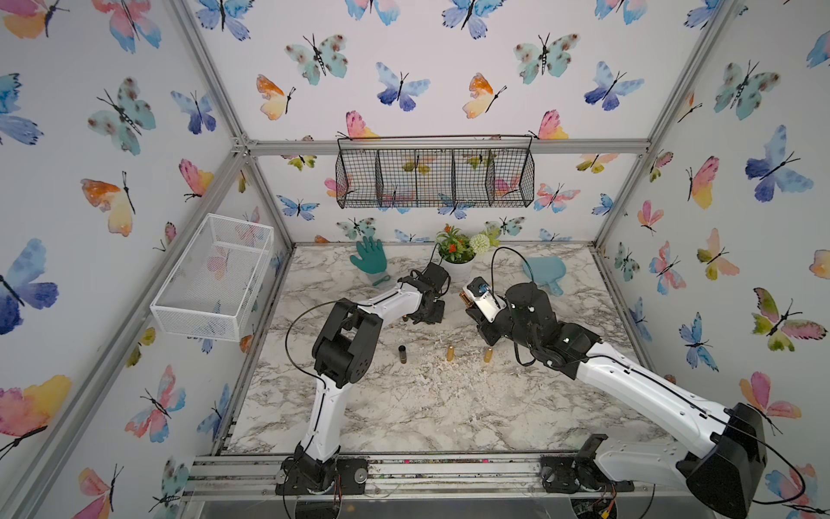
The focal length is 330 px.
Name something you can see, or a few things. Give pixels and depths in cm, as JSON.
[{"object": "aluminium base rail", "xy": [460, 474], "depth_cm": 76.7}, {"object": "green rubber glove", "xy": [372, 262], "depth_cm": 118.4}, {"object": "white potted artificial plant", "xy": [450, 241], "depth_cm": 100.7}, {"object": "black lipstick", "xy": [403, 356], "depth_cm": 91.3}]
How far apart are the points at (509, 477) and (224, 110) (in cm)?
116.5
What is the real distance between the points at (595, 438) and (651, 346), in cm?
46.9
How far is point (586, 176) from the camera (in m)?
1.04
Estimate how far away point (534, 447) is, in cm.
79.9
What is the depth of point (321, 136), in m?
0.95
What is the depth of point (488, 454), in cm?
79.6
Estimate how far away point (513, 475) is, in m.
0.77
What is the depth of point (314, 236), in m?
1.25
